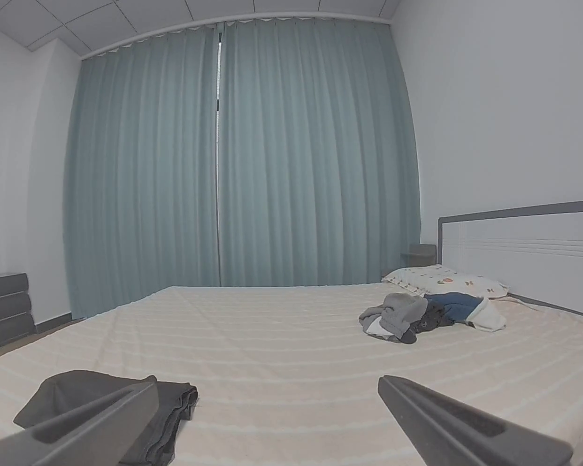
(1) Now determine: the spot at pixel (x=97, y=112) or the spot at pixel (x=107, y=362), which is farther from the camera?
Solution: spot at pixel (x=97, y=112)
(2) What is the distance between the camera and the spot at pixel (x=379, y=217) in meters? Leave out the unit.
Solution: 1.95
(3) What's the z-distance of the spot at pixel (x=178, y=165) from the camera in meters? Leave out the unit.
Solution: 1.87
(4) Distance of the spot at pixel (x=326, y=253) from the lens in meters? Leave out the unit.
Solution: 1.91
(5) Kindly provide the distance between the spot at pixel (x=178, y=165) and the spot at pixel (x=360, y=134). I need it in meters. Leave out the unit.
Solution: 1.52
(6) What's the depth to the spot at pixel (x=360, y=134) in meters? Leave out the unit.
Solution: 1.96
